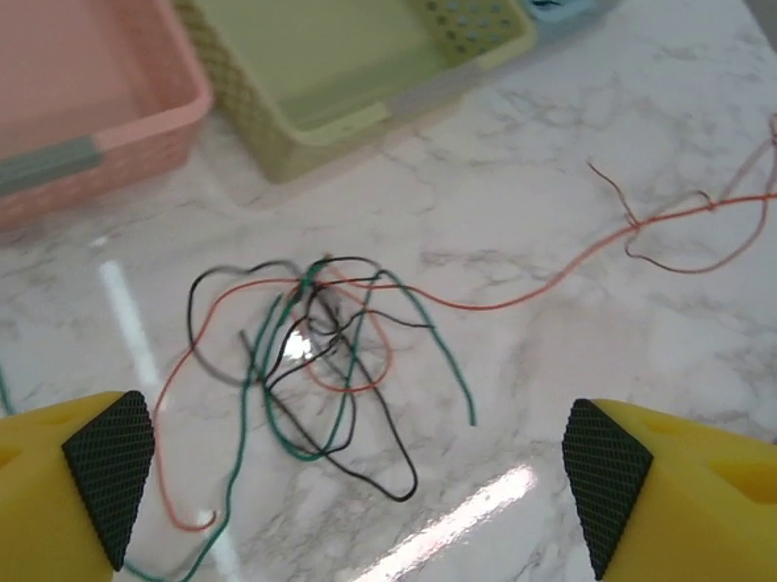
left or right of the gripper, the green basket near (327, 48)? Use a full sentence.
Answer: Relative to the gripper, the green basket near (327, 48) is on the left.
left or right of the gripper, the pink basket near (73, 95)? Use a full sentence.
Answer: Relative to the gripper, the pink basket near (73, 95) is on the left.
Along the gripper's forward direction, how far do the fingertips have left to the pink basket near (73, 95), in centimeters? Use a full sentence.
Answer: Ignoring sideways offset, the pink basket near (73, 95) is ahead of the fingertips along the gripper's axis by 26.6 cm.
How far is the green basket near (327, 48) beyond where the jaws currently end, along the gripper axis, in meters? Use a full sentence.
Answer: The fingertips would draw even with the green basket near (327, 48) after a forward move of 0.360 m.
